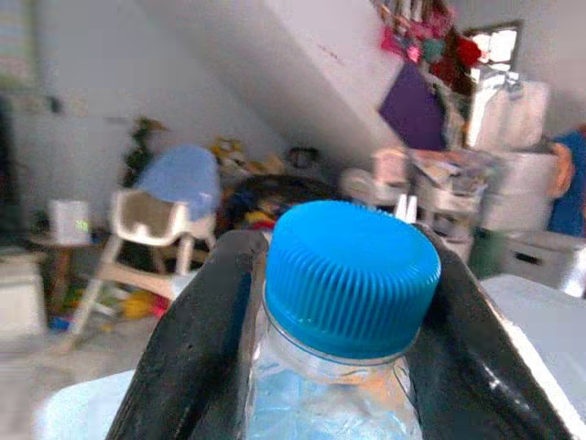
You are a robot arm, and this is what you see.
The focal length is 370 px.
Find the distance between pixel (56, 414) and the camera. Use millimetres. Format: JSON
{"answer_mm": 284}
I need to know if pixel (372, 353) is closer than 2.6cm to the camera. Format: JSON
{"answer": false}
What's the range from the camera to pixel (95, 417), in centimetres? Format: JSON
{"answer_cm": 28}
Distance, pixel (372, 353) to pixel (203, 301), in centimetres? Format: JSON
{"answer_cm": 3}
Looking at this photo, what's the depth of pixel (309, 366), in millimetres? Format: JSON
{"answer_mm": 67}
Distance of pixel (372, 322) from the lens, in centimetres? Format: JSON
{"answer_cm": 6}
